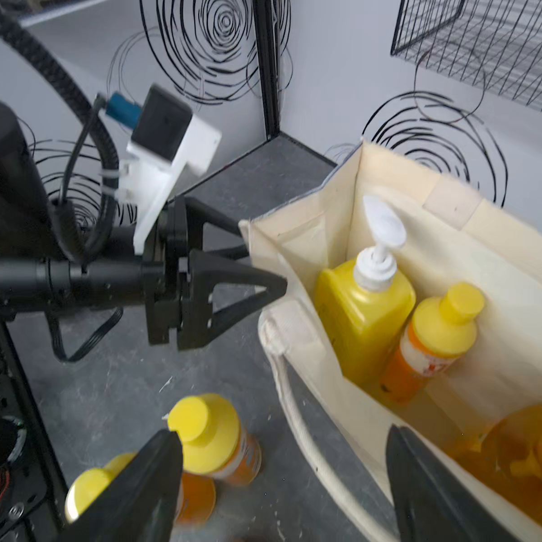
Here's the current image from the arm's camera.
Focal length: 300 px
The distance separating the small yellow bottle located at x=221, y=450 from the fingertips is sixteen centimetres.
